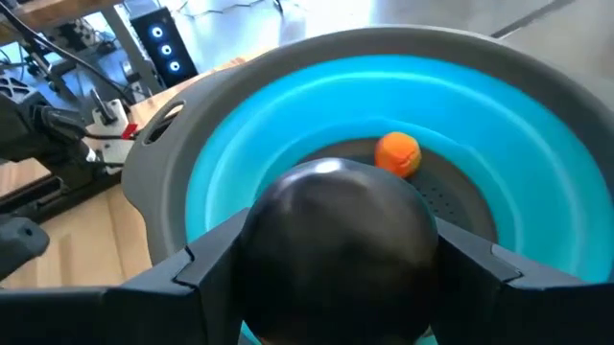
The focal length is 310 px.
Query: How far is the spot at pixel (596, 219) from where the picture was taken? No need to be exact. Tell me briefly.
Result: It's roughly 118mm from the lens.
Query: Estimate how far the spot at pixel (596, 219) lies from the spot at pixel (576, 48) in the physical scene. No need to be exact. Tell me briefly.
Result: 2297mm
Query: From this vantage point, how far off is the spot at pixel (95, 146)? No need to be exact. Tell me briefly.
Result: It's about 489mm away.
Query: Checking: how far is the spot at pixel (95, 146) from the spot at pixel (518, 19)? No need to be exact. Tell me briefly.
Result: Straight line: 2522mm.
